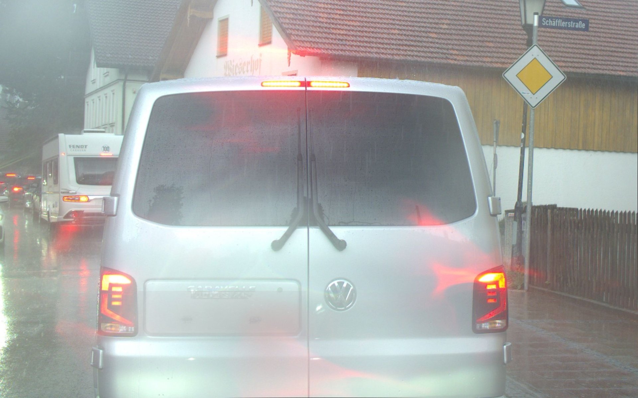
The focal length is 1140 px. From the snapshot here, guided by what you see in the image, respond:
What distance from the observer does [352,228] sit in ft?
15.5

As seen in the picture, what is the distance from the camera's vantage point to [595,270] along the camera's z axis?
41.8 ft

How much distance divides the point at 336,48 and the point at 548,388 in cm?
2345

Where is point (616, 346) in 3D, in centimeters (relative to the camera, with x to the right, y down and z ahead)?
(255, 129, 970)

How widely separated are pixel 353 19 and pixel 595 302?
20.7 meters

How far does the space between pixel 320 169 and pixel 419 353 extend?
2.83ft

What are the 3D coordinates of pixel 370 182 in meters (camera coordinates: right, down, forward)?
(0.23, -0.05, 4.78)

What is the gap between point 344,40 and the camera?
102 ft

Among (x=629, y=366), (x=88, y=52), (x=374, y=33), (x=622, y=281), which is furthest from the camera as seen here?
(x=88, y=52)

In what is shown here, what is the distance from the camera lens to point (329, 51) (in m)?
30.2

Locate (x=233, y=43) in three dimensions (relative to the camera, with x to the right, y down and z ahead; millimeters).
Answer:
(-2806, -5081, 38365)

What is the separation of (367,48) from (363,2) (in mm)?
3058

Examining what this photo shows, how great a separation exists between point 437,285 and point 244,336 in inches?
32.8

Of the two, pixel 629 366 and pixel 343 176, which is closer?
pixel 343 176

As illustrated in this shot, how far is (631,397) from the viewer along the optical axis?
24.5 feet

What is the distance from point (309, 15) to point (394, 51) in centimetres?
272

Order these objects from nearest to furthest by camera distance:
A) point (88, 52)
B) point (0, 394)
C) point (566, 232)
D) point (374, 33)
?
1. point (0, 394)
2. point (566, 232)
3. point (374, 33)
4. point (88, 52)

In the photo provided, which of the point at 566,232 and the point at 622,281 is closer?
the point at 622,281

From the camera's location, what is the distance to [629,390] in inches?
306

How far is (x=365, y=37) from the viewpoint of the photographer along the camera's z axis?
31.5 m

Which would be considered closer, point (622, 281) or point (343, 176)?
point (343, 176)

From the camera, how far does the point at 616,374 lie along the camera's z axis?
27.2 ft

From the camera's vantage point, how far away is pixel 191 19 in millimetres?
39624
